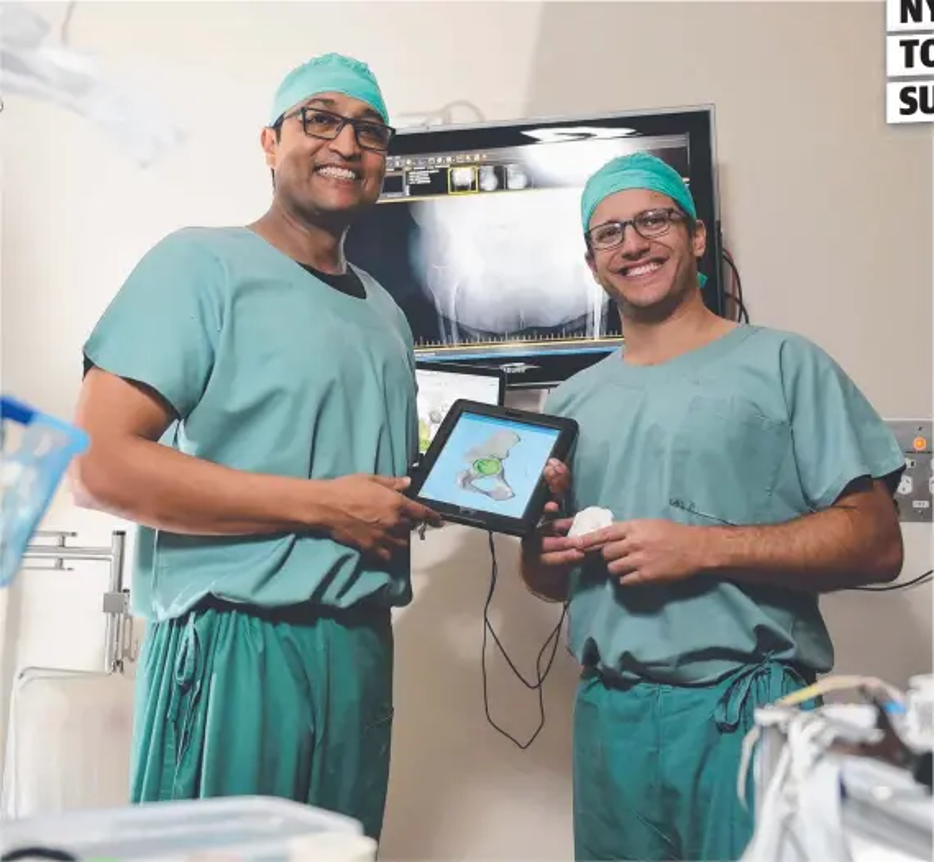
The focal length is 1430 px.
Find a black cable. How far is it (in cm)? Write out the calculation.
Pixel: (509, 660)
Edge pixels: (491, 532), (531, 744)
Apparent size = √((531 - 491)² + (744 - 532)²) = 216 px
True size ≈ 41.0 cm
Distance from the camera = focal length · true size / apparent size = 1430 · 41.0 / 216 = 271.4 cm
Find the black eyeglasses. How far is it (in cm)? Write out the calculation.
Pixel: (337, 123)
Edge pixels: (283, 115), (391, 138)
Apparent size = √((391 - 283)² + (138 - 115)²) = 110 px
True size ≈ 17.0 cm
Distance from the camera = focal length · true size / apparent size = 1430 · 17.0 / 110 = 221.0 cm
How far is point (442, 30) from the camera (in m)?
2.846
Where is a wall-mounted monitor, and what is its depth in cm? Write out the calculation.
Pixel: (517, 235)
Edge pixels: (386, 288), (714, 150)
Apparent size = √((714 - 386)² + (288 - 150)²) = 356 px
True size ≈ 67.4 cm
Distance from the camera = focal length · true size / apparent size = 1430 · 67.4 / 356 = 270.7 cm
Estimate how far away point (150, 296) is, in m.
2.009
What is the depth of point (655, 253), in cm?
230.1
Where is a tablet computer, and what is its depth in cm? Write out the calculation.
Pixel: (491, 465)
Edge pixels: (414, 498), (576, 429)
Apparent size = √((576 - 414)² + (498 - 429)²) = 176 px
True size ≈ 26.6 cm
Distance from the camera = focal length · true size / apparent size = 1430 · 26.6 / 176 = 216.1 cm
